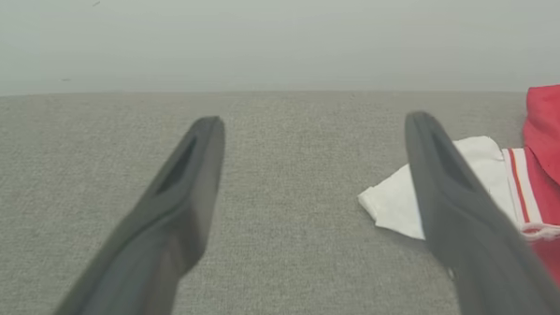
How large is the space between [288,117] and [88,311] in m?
0.371

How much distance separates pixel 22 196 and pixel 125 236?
1.026ft

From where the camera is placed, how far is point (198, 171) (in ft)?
0.292

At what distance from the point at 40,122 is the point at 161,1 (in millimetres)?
231

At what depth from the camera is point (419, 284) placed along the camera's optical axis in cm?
27.4

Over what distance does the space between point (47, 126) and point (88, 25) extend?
231 mm

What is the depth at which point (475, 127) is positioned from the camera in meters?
0.410

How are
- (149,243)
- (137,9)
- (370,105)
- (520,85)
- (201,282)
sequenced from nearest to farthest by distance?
(149,243) < (201,282) < (370,105) < (137,9) < (520,85)

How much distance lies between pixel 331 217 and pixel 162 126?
185mm

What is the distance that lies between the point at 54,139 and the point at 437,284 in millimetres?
326

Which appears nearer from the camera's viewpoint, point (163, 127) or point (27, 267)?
point (27, 267)

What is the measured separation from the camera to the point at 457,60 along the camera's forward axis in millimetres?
628

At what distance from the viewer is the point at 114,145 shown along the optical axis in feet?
1.308

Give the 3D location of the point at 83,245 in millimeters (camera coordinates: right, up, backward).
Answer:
(-120, -53, -308)

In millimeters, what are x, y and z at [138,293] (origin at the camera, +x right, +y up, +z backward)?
(-19, -19, -70)

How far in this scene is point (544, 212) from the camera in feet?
1.008

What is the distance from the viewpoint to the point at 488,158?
1.152 feet

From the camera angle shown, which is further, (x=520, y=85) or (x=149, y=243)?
(x=520, y=85)

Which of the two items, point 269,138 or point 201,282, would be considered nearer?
point 201,282

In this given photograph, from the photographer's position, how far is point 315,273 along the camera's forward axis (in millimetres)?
282

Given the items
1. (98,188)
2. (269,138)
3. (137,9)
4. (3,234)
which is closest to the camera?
(3,234)

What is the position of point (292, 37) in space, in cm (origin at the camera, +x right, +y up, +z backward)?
(1.5, 16.1, -61.1)

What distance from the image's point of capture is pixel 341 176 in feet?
1.156
